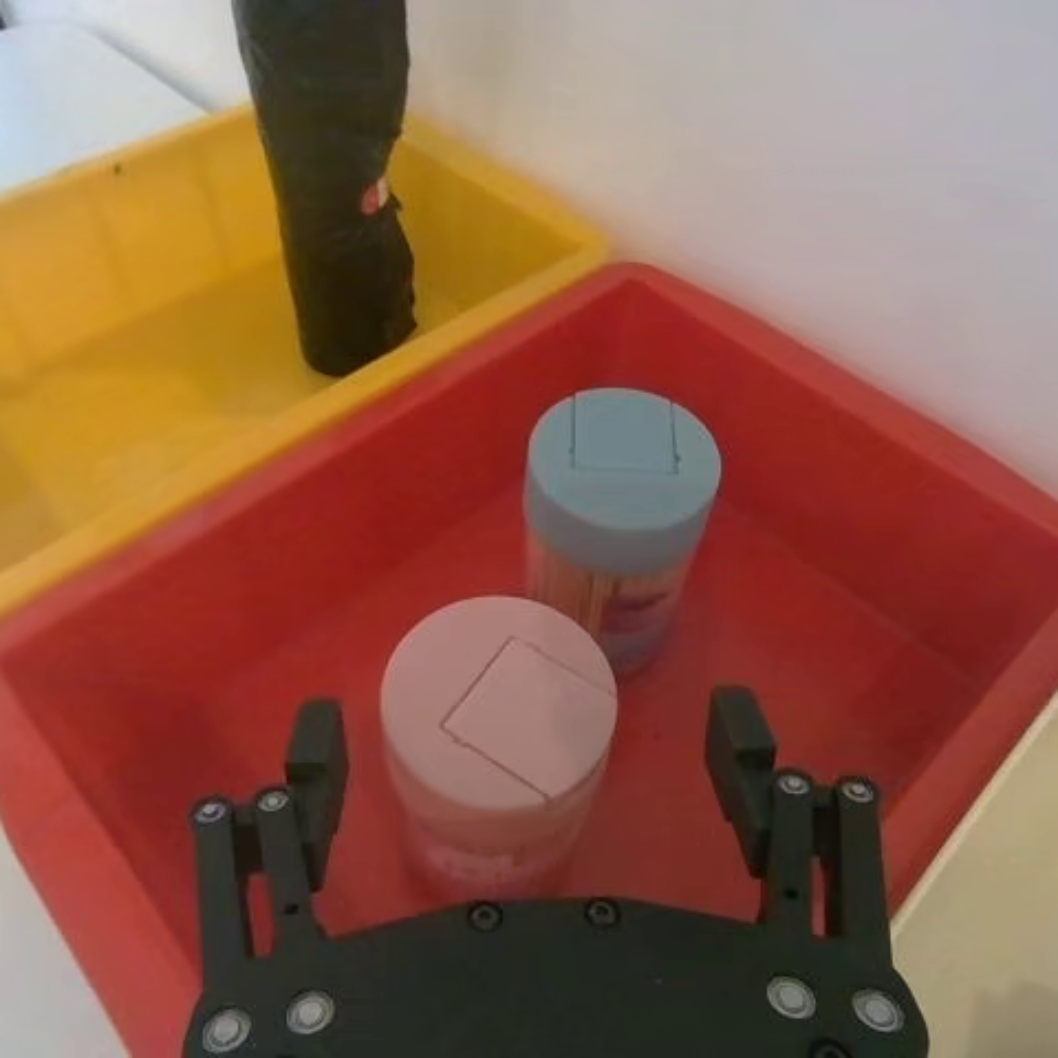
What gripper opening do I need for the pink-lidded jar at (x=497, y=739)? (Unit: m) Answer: 0.046 m
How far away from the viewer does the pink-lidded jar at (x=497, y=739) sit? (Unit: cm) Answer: 17.3 cm
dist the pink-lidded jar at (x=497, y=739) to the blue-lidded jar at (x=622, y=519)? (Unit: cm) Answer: 6.5 cm
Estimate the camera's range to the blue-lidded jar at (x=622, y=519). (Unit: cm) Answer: 21.0 cm
